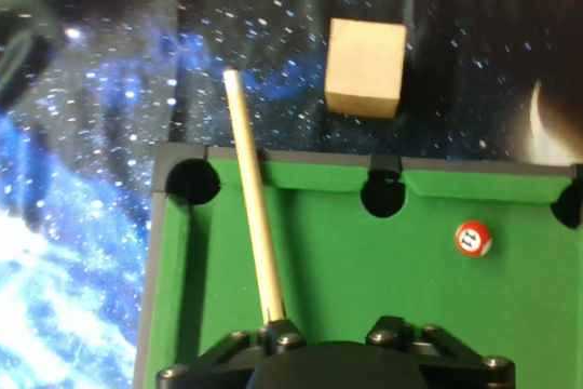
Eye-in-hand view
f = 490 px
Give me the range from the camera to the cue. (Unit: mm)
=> 345
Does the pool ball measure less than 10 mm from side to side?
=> No.
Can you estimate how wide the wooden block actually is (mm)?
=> 57
